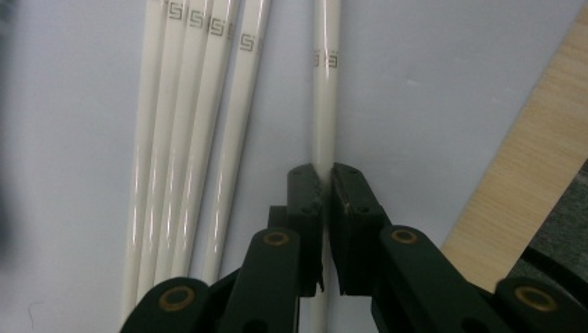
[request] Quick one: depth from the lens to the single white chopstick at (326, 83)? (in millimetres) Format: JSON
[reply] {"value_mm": 103}
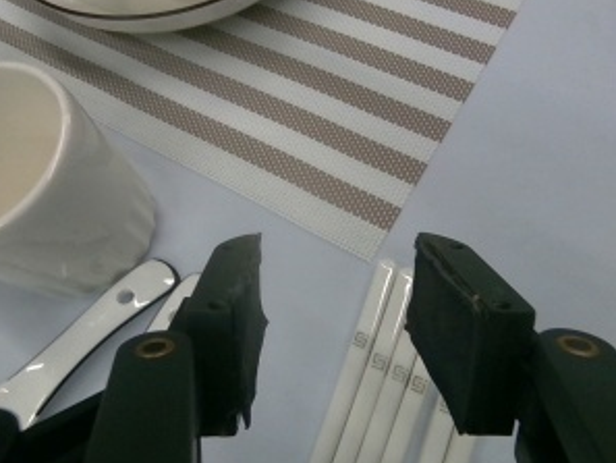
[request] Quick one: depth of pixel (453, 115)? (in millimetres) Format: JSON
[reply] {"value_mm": 195}
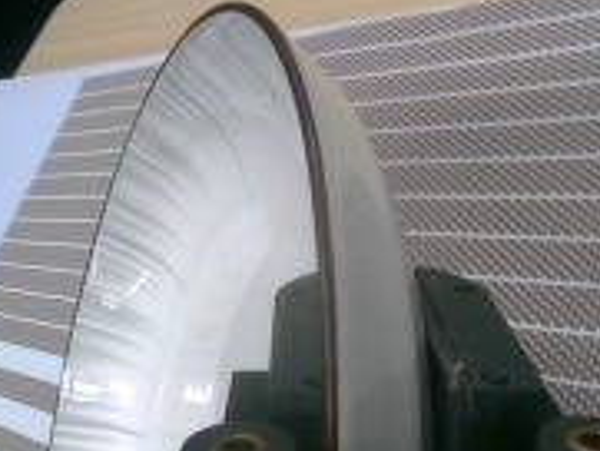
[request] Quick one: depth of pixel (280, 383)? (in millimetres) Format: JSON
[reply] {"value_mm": 80}
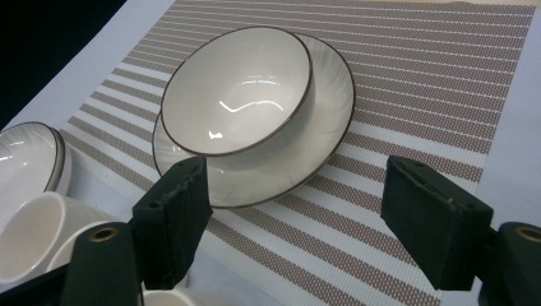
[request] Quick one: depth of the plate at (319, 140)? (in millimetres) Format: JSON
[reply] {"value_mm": 229}
